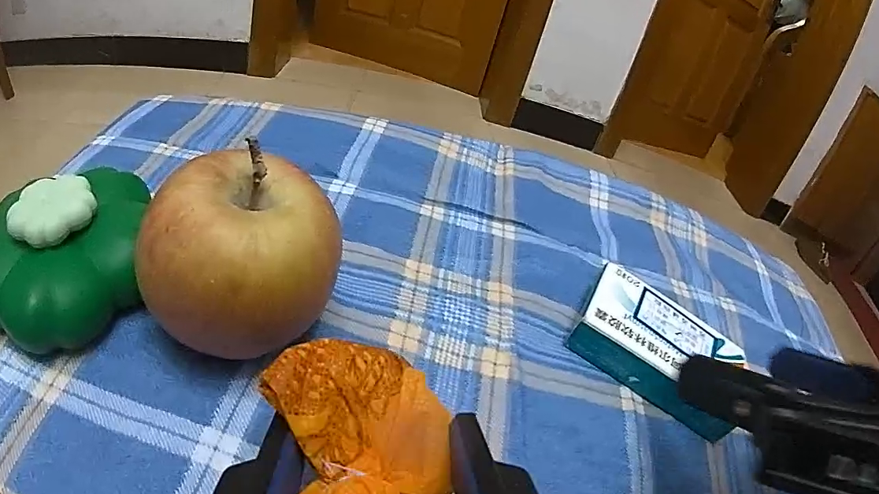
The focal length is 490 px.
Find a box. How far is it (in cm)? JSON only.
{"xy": [630, 332], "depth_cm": 18.5}
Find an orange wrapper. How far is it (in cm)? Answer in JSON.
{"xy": [363, 414], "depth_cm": 11.3}
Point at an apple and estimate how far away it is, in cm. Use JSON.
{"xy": [236, 258], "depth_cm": 13.0}
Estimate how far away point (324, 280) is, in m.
0.151
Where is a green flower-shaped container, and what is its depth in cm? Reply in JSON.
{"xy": [57, 296], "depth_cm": 14.0}
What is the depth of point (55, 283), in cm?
14.1
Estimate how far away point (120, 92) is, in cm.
142.3
